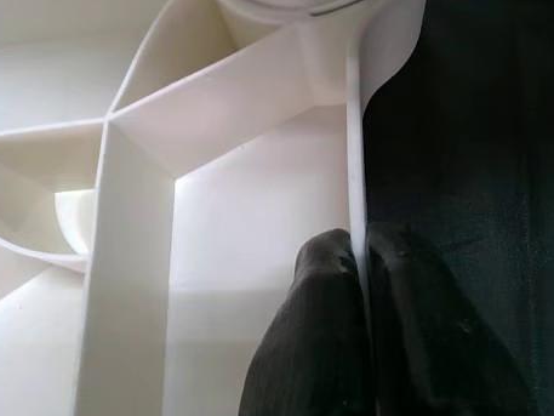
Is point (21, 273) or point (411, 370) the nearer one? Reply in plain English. Point (411, 370), it seems.
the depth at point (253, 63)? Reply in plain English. 13.1 centimetres, roughly.
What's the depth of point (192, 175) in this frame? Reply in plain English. I'd estimate 15.6 centimetres.
